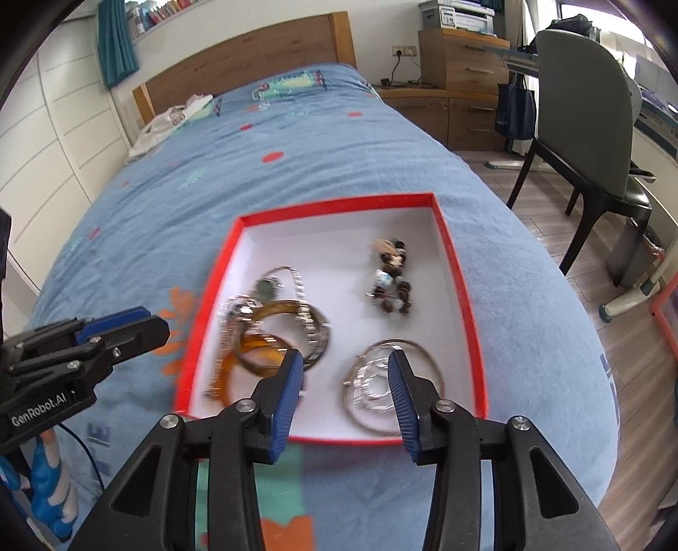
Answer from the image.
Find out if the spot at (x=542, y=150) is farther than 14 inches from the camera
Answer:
yes
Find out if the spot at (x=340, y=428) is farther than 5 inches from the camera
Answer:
yes
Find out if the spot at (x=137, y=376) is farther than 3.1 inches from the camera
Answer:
yes
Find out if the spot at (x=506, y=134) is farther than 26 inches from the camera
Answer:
yes
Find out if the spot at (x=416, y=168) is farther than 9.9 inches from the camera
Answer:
yes
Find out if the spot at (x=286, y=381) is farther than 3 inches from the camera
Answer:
yes
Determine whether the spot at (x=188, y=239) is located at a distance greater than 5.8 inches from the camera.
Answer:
yes
